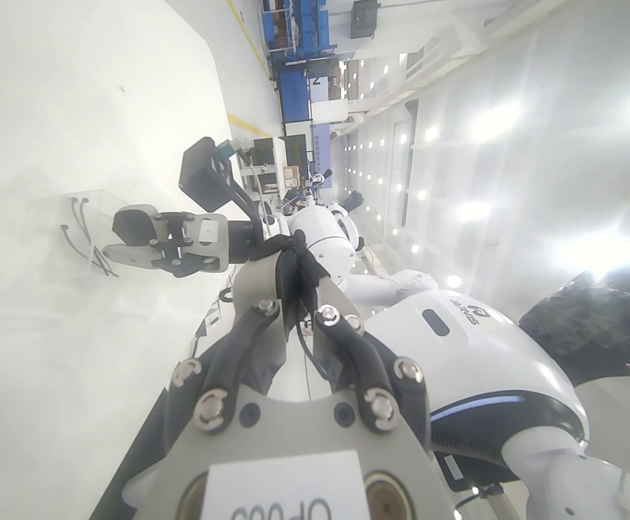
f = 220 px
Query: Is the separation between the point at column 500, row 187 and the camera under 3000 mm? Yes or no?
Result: no
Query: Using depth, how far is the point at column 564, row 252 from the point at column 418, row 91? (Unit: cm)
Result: 458.2
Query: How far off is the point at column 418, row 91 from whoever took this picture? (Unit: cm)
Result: 530.1
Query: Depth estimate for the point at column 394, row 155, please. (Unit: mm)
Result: 6174
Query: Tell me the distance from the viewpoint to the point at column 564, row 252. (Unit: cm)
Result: 314.9
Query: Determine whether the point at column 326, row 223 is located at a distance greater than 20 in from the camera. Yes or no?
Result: no
